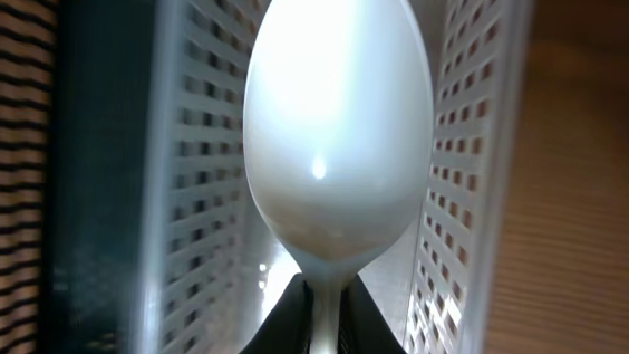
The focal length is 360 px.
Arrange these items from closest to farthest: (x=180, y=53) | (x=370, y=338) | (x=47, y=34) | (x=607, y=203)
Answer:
(x=370, y=338)
(x=180, y=53)
(x=607, y=203)
(x=47, y=34)

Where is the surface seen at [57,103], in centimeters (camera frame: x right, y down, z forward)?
(-16.1, -4.6, 22.8)

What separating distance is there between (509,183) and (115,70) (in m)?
0.248

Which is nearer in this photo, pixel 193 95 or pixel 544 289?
pixel 193 95

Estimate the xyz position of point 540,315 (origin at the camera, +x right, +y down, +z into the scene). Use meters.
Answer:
(0.130, 0.079, 0.205)

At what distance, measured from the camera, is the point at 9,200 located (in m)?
0.209

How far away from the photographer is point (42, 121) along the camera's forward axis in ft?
0.724

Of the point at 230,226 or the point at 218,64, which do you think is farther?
the point at 230,226

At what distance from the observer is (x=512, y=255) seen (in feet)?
0.671

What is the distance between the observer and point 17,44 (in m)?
0.200

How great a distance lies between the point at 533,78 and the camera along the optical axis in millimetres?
194

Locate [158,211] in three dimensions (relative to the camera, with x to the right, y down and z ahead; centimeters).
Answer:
(-6.0, 1.3, 14.2)

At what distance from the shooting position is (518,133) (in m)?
0.198

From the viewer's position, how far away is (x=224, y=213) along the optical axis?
0.202m

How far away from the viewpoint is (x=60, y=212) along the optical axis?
0.240 metres

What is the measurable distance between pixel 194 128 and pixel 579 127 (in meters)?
0.201

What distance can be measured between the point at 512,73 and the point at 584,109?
44 mm

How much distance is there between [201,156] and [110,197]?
10.8 centimetres

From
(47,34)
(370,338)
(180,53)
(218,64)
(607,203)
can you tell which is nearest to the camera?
(370,338)

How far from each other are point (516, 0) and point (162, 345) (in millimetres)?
248

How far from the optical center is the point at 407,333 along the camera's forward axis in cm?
21.0

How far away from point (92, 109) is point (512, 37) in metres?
0.257

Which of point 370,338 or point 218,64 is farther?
point 218,64
